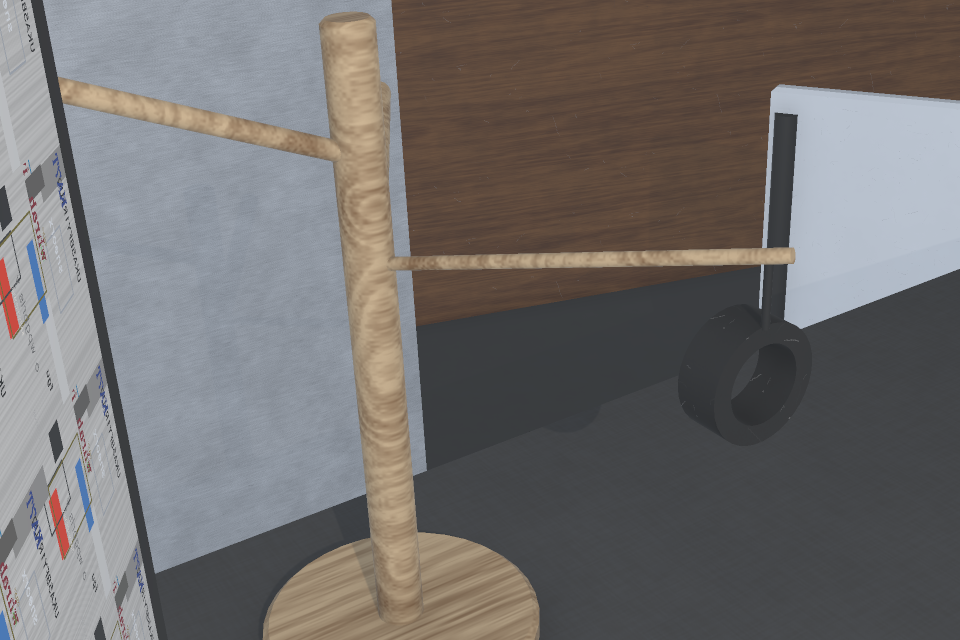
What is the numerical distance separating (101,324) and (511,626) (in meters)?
0.323

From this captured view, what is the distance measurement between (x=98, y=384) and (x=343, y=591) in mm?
328

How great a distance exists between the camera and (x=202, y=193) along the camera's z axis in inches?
69.36

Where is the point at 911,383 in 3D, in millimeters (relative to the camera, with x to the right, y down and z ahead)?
(270, 40, 793)

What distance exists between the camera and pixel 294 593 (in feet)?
2.003

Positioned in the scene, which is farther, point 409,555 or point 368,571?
point 368,571

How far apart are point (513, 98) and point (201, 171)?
1126 mm

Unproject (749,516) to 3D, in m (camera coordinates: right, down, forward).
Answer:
(0.143, 0.104, 0.674)

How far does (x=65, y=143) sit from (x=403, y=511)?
0.304 metres

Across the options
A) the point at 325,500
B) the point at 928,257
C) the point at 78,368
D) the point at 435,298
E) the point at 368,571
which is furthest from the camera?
the point at 435,298

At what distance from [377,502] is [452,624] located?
7.4cm

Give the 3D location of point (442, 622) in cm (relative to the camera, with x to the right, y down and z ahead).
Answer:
(-1.7, 14.0, 58.6)

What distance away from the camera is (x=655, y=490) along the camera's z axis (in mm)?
700

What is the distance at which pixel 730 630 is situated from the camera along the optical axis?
593 mm

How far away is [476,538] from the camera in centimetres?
66.7

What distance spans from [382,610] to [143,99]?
266 mm

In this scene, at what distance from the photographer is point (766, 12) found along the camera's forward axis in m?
2.834

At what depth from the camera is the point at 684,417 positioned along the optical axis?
0.768 metres

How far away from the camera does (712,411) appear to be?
44.5 centimetres

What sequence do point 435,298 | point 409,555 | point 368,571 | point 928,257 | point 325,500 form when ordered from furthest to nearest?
1. point 435,298
2. point 325,500
3. point 928,257
4. point 368,571
5. point 409,555

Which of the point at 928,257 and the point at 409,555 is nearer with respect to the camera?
the point at 409,555

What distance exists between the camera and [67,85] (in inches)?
16.70

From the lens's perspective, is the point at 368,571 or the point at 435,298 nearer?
the point at 368,571
